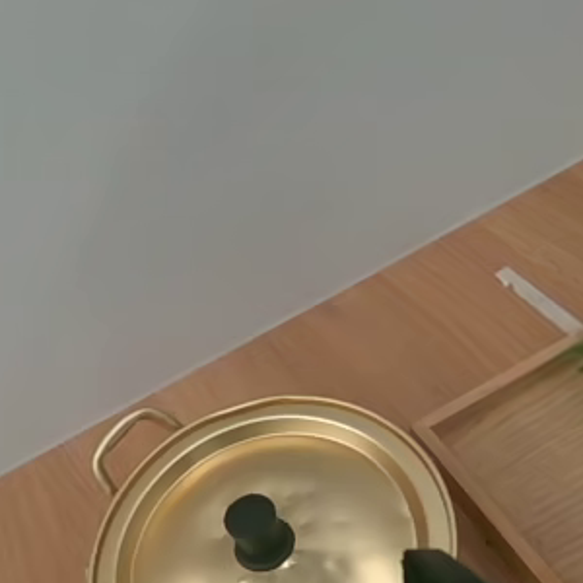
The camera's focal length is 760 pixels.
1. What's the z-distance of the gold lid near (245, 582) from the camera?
The depth is 32.9 cm.
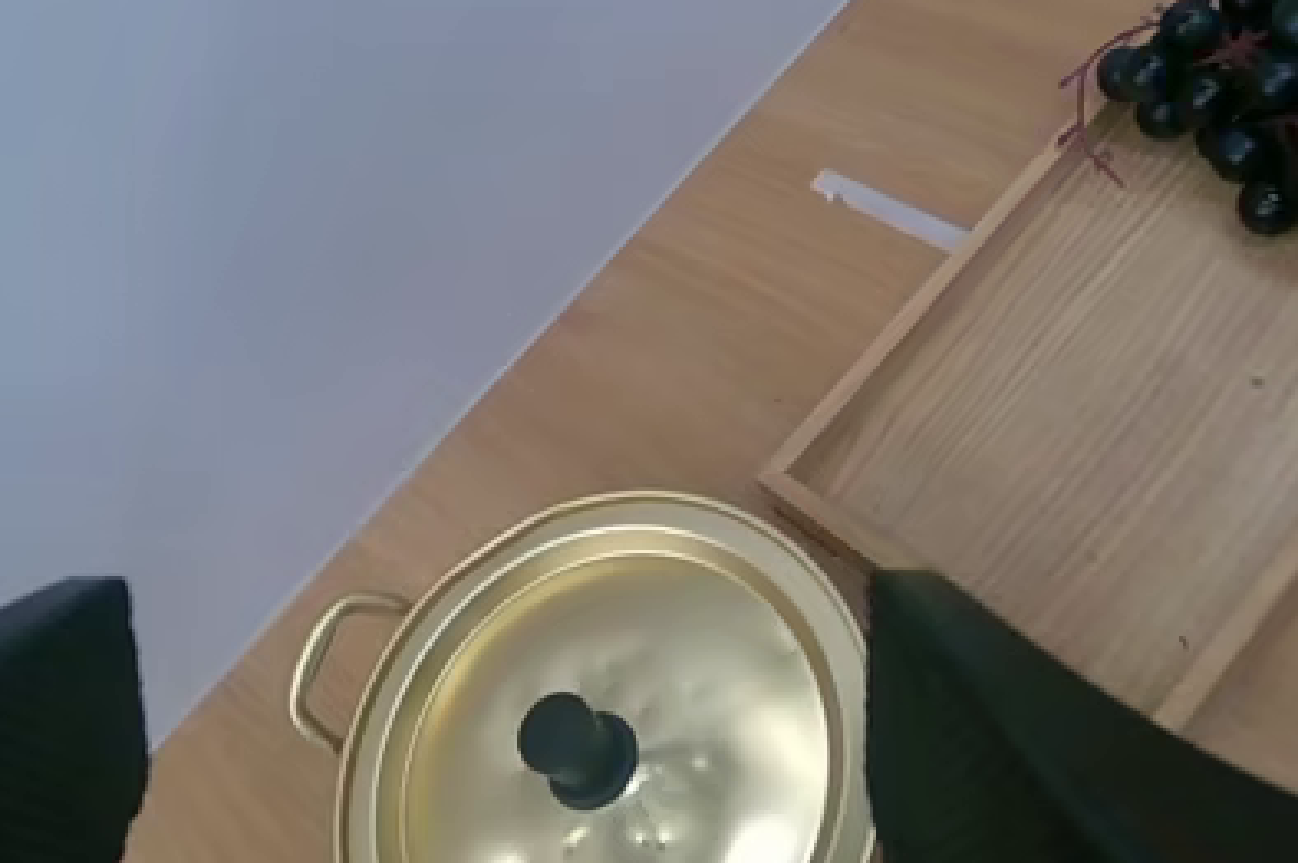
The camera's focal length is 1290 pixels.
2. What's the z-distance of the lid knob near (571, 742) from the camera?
The depth is 34.2 cm.
